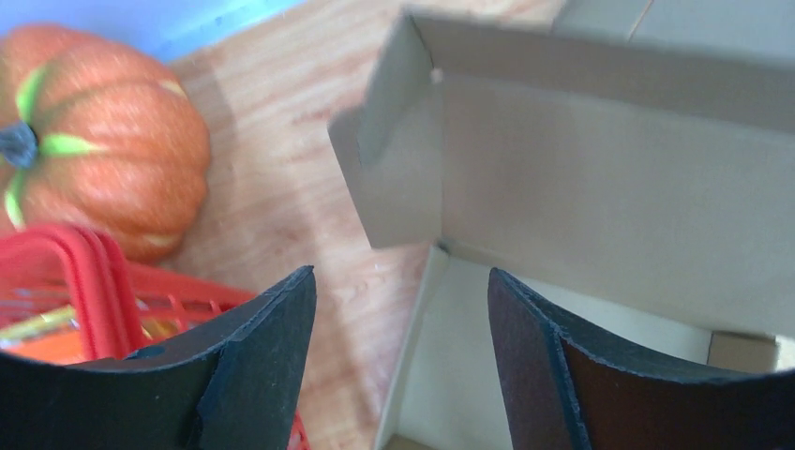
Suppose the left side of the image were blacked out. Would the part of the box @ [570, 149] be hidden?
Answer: No.
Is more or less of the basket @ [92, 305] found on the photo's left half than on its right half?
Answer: More.
